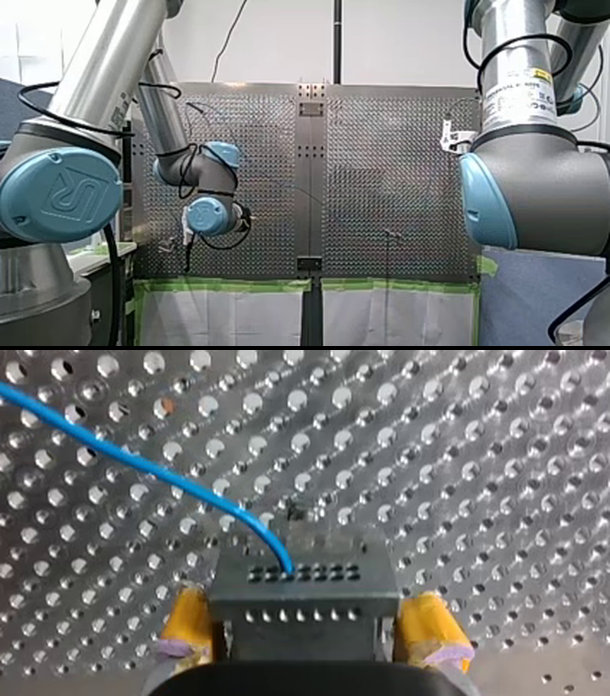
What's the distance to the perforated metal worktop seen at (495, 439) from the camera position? Around 24.1 centimetres.
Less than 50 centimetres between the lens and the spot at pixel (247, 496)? Yep.
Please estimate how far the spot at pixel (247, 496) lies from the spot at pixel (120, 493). Around 6.2 centimetres.
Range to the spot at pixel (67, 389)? Around 22.9 centimetres.
